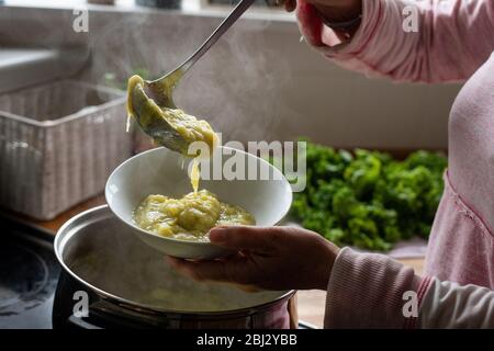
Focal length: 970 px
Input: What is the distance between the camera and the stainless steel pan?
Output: about 0.985 m
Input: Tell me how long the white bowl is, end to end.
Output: about 0.174 m
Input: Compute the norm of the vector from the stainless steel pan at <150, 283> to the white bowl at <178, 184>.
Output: about 0.112 m
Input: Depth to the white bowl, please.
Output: about 0.945 m
